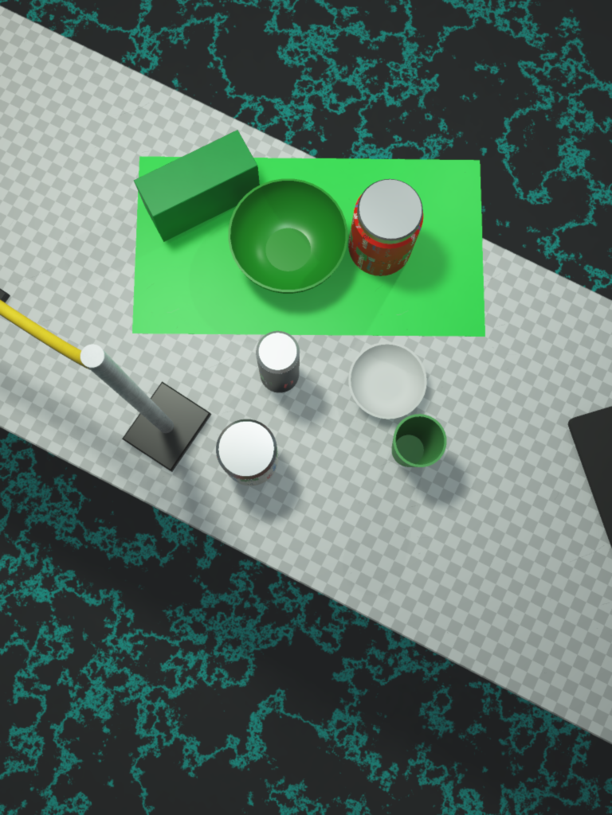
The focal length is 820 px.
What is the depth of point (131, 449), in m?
1.101
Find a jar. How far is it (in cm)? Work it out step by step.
Pixel: (385, 227)
Edges: (353, 216), (417, 238)
Span in pixels = √((417 − 353)² + (238 − 216)²) = 68 px
Real span ≈ 8.5 cm
Distance from the camera = focal length × real span ÷ span in pixels = 820 × 8.5 ÷ 68 = 102.5 cm
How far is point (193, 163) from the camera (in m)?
1.073
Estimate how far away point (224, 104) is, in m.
1.985
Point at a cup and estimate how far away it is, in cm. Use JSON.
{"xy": [418, 441], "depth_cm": 110.4}
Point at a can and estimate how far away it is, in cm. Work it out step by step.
Pixel: (248, 452)
Edges: (233, 422), (262, 481)
Span in pixels = √((262 − 233)² + (481 − 422)²) = 66 px
Real span ≈ 8.3 cm
Distance from the camera = focal length × real span ÷ span in pixels = 820 × 8.3 ÷ 66 = 103.1 cm
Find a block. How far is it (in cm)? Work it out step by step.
Pixel: (198, 185)
Edges: (147, 211), (253, 158)
Span in pixels = √((253 − 147)² + (211 − 158)²) = 119 px
Real span ≈ 15.5 cm
Distance from the camera = focal length × real span ÷ span in pixels = 820 × 15.5 ÷ 119 = 106.8 cm
